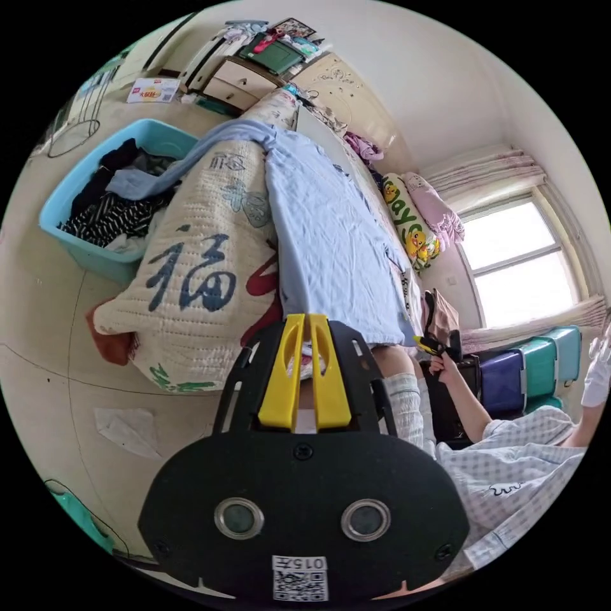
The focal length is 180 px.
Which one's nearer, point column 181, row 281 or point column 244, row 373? When point column 181, row 281 and point column 244, row 373 are compared by distance to the camera, the closer is point column 244, row 373.
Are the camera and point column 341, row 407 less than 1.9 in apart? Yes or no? No.
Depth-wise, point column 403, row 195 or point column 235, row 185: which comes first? Between point column 403, row 195 and point column 235, row 185, the lens is nearest to point column 235, row 185.
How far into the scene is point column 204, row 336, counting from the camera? By my estimate, point column 204, row 336 is 6.4 in from the camera.
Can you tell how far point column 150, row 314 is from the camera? Looking through the camera, point column 150, row 314 is about 5.3 in away.
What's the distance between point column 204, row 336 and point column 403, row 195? The direct distance between point column 204, row 336 and point column 403, row 195 works out to 79.8 in.
